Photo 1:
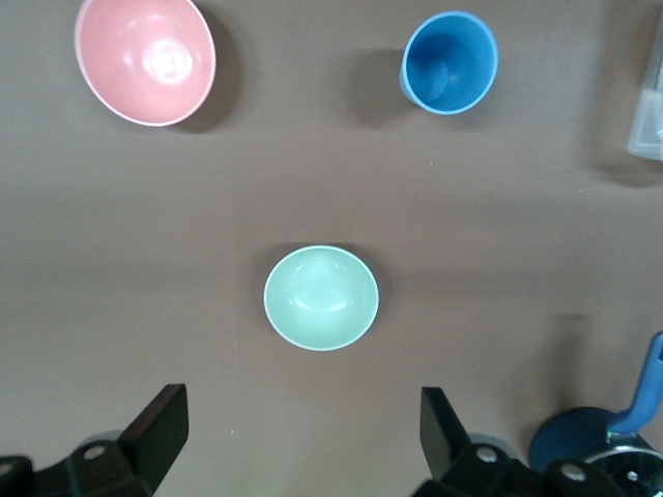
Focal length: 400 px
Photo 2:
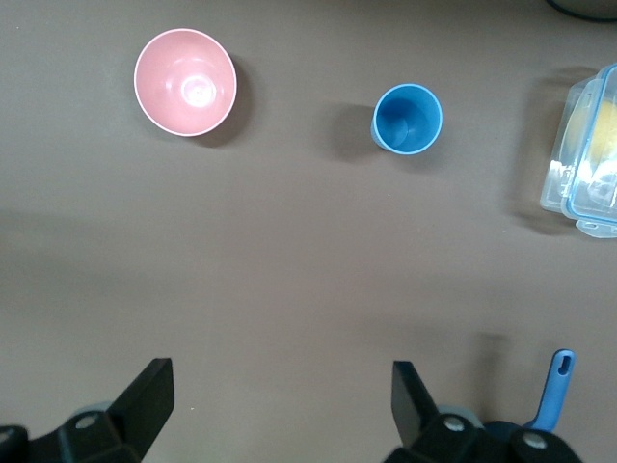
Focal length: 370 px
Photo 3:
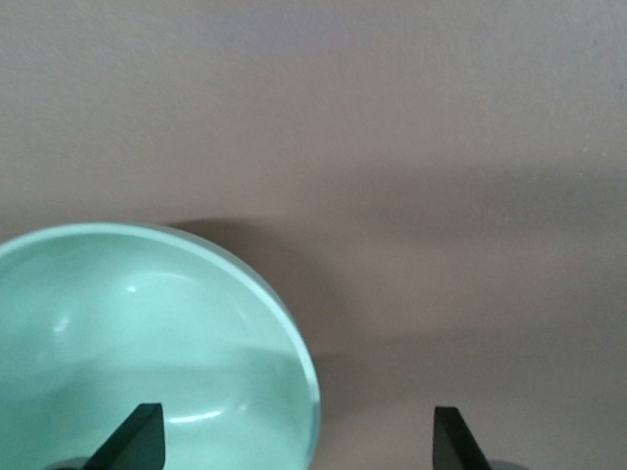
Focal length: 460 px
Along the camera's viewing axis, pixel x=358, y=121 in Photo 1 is 0.46 metres out.
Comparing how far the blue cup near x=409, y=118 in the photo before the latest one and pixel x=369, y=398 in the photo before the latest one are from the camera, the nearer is the blue cup near x=409, y=118 in the photo before the latest one.
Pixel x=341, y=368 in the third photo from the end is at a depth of 0.56 metres.
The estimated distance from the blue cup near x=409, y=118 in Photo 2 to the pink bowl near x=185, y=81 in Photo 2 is 0.32 metres.
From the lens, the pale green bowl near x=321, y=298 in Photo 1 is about 0.52 metres away.
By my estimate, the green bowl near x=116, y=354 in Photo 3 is 0.20 metres from the camera.
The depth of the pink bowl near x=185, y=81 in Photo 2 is 0.53 metres.
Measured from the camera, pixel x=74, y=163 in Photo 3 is 0.19 metres away.
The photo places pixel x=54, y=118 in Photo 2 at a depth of 0.55 metres.
